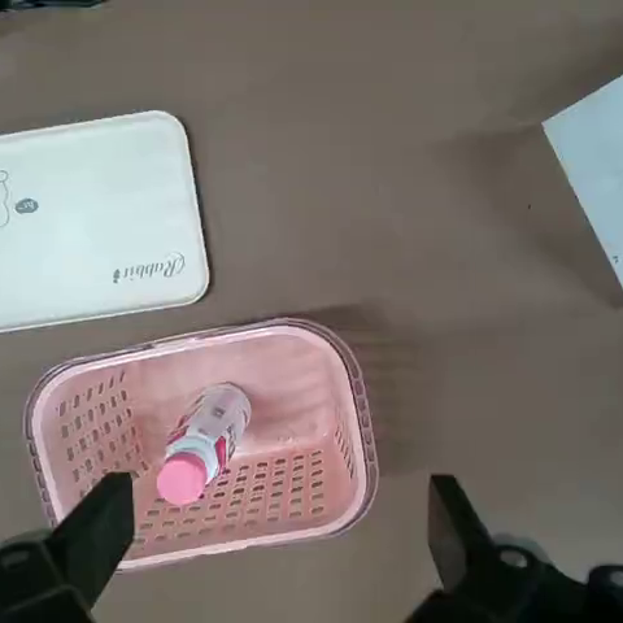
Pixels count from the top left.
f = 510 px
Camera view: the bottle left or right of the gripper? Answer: Left.
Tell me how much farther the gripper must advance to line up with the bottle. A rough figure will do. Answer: 12 inches.
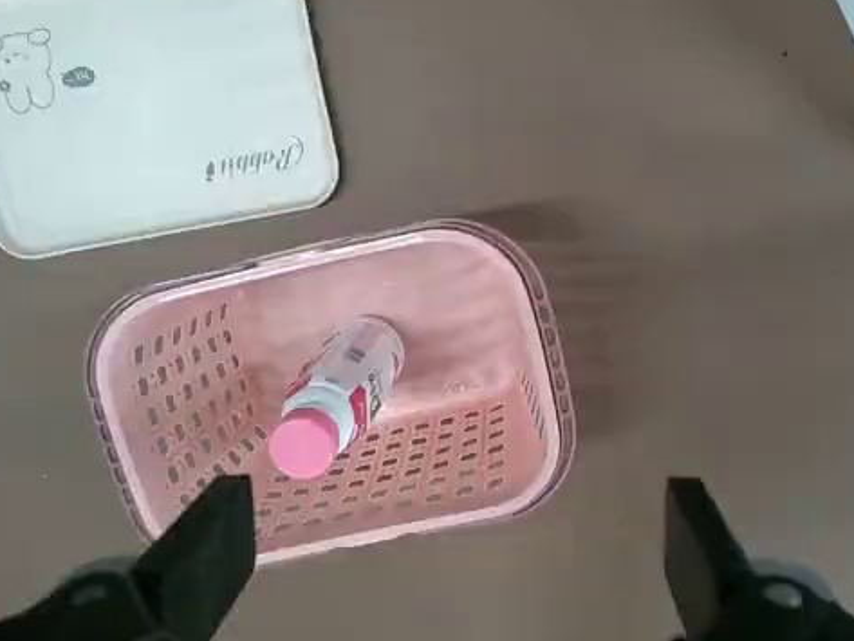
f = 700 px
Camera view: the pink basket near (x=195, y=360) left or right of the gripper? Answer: Left.
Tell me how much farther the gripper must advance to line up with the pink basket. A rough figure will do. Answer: 15 inches.
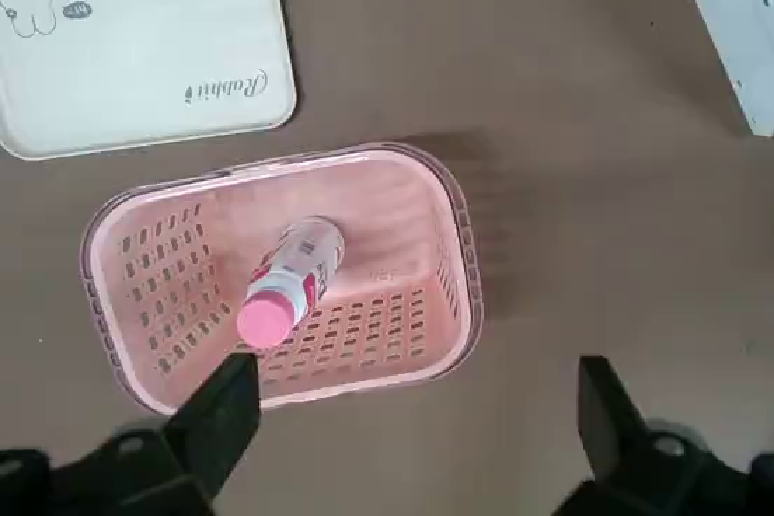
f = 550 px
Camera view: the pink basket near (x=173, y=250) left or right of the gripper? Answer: Left.
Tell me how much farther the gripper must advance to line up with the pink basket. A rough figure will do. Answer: 14 inches.
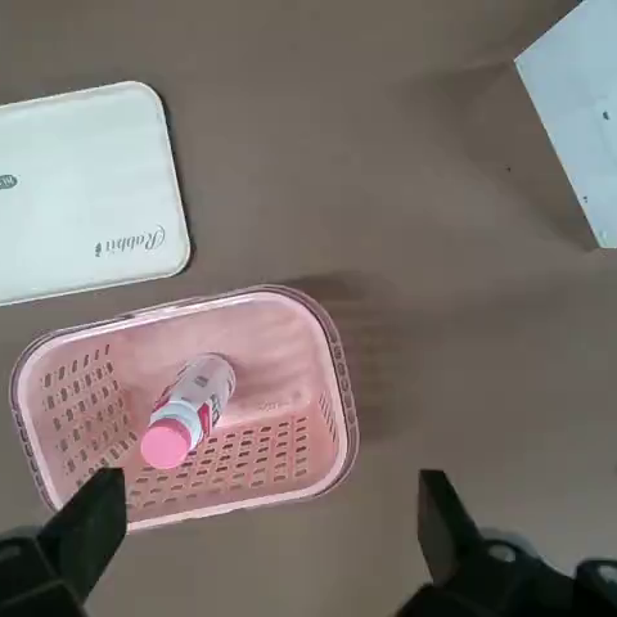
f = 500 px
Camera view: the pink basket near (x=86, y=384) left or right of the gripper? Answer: Left.
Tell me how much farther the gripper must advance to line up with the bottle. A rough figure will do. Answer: 11 inches.
